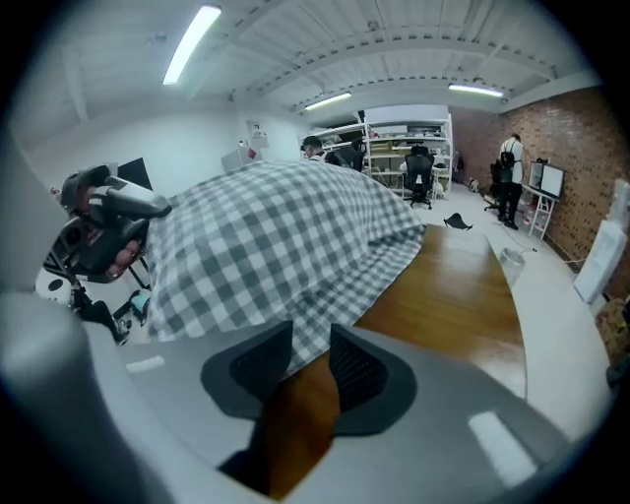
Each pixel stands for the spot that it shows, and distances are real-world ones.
<question>Please determine how far apart the spot at x=370, y=133 and the spot at x=435, y=173 are.</question>
<answer>1.54 m.</answer>
<question>What's the distance from my viewpoint to the spot at x=435, y=173?</question>
<answer>2.17 m.</answer>
<question>Range to the spot at x=432, y=220?</question>
<answer>1.78 m.</answer>
